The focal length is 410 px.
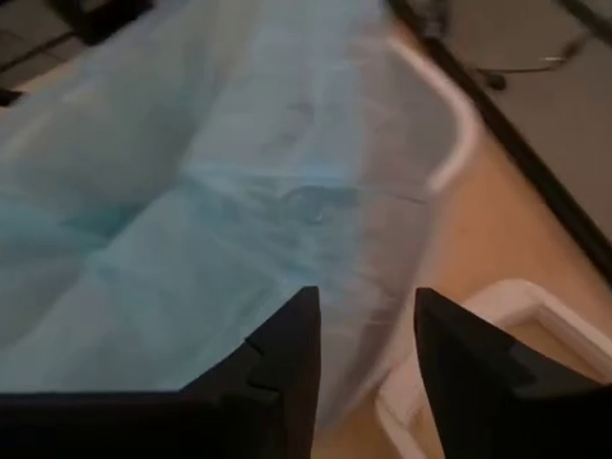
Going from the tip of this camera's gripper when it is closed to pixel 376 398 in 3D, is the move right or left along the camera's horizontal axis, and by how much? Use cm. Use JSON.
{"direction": "right", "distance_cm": 4.7}

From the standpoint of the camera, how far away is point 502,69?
5.040 feet

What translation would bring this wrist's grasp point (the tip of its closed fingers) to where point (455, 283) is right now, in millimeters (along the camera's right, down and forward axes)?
(136, 35, 302)

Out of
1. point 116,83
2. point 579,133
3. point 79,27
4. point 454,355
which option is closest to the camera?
point 454,355

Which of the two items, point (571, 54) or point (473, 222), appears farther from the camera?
point (571, 54)

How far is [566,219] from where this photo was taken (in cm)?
40.1

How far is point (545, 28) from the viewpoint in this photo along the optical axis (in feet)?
5.14

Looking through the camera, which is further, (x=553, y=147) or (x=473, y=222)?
(x=553, y=147)

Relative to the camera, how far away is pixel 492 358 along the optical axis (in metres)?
0.06

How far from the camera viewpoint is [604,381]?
1.130 feet

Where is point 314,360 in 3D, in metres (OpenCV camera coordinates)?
(0.002, 0.027, 0.086)

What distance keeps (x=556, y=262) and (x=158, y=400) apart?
17.31 inches

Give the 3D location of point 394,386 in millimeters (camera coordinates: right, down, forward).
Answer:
(76, 135, 351)

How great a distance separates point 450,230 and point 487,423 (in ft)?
1.31

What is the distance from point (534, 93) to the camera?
144.4cm

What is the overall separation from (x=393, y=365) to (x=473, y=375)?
0.32 meters

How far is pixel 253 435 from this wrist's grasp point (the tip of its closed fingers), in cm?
6.6

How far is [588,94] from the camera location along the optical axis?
1378 mm

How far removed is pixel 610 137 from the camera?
128.6 centimetres

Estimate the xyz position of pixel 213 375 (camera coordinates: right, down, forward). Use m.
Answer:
(-0.014, 0.022, 0.062)

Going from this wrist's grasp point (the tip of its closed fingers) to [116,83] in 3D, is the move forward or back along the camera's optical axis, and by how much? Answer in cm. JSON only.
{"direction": "forward", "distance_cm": 12.7}

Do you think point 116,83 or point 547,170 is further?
point 547,170

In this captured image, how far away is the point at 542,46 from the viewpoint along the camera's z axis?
1.53m

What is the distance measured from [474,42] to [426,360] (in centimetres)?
185.7

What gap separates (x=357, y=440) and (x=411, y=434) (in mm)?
55

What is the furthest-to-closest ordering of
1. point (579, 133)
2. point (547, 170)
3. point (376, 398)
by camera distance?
point (579, 133) → point (547, 170) → point (376, 398)

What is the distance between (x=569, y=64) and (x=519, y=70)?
169 mm
